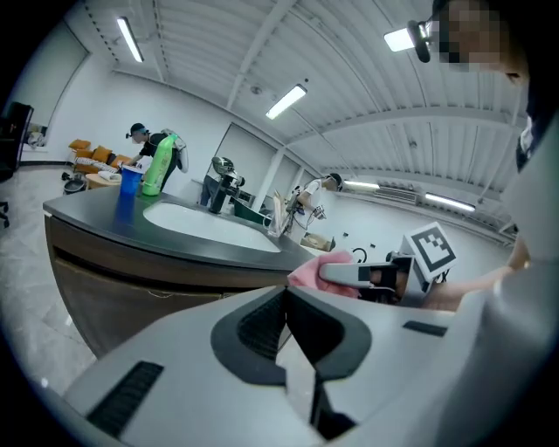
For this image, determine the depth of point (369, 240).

Somewhere near 3.80 meters.

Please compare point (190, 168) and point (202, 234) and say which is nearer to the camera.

The nearer one is point (202, 234).

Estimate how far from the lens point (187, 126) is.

2.39 meters or so.

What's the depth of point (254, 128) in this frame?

I'd estimate 3.27 meters.

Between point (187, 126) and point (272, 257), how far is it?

I'd say 3.92 meters.

